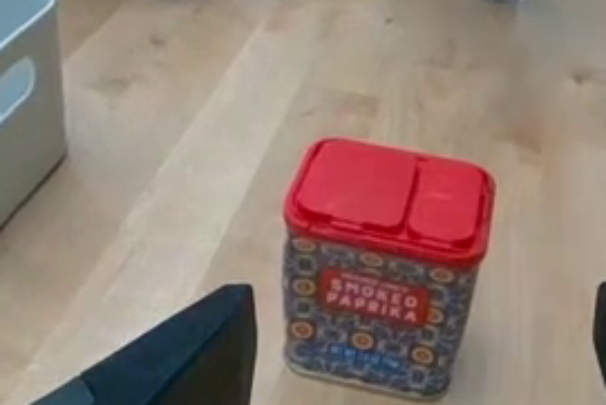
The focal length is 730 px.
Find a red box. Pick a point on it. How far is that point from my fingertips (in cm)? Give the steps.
Where the fingertips would meet: at (417, 324), depth ≈ 11.0 cm
Red box: at (390, 262), depth ≈ 22.8 cm
Forward = object depth - fingertip depth = 22.8 - 11.0 = 11.8 cm
Right of the fingertips ≈ 0.2 cm
Down from the fingertips ≈ 0.2 cm
Distance = √(forward² + right² + down²) = √(11.8² + 0.2² + 0.2²) = 11.8 cm
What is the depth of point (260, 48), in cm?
45.5
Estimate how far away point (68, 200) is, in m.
0.339
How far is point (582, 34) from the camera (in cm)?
49.7
